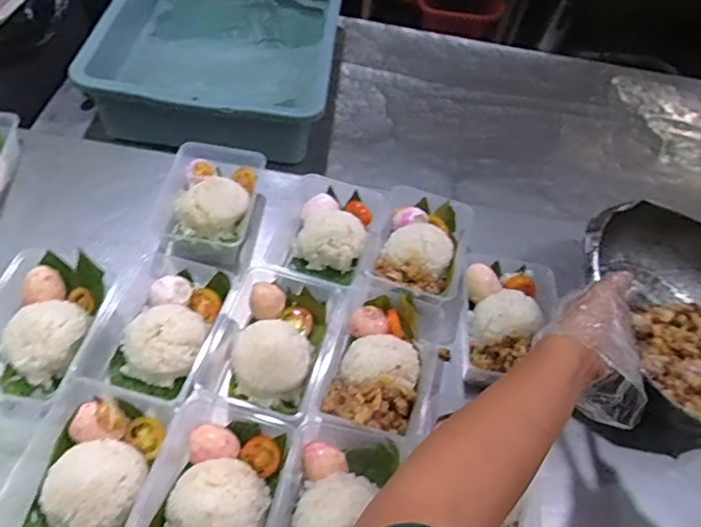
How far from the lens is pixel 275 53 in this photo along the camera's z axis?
1.059 m

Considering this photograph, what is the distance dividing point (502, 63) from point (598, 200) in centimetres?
42.5

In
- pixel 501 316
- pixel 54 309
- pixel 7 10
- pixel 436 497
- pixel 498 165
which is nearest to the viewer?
pixel 436 497

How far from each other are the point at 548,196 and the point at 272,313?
0.617 metres

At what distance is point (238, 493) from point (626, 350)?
0.357 metres

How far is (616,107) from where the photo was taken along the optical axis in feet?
3.967

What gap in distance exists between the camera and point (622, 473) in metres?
0.614

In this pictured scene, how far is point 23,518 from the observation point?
0.503m

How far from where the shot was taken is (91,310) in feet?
2.107

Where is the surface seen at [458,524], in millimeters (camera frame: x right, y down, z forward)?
(62, 150, 323)

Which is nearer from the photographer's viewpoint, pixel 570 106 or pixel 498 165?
pixel 498 165

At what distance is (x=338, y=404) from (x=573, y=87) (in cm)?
97.7

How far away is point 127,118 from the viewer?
2.987 ft

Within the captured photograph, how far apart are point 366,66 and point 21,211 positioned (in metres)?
0.745

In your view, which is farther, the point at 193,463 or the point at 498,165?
the point at 498,165

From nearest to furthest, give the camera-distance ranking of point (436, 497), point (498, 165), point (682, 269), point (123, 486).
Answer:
point (436, 497), point (123, 486), point (682, 269), point (498, 165)

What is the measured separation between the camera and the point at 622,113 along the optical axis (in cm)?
120.6

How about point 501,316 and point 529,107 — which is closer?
point 501,316

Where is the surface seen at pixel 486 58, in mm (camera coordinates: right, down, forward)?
(309, -465, 1275)

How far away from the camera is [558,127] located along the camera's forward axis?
1.160m

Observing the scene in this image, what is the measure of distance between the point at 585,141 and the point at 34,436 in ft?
3.450

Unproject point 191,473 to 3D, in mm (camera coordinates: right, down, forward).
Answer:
(-145, 192, 513)

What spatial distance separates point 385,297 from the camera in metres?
0.655
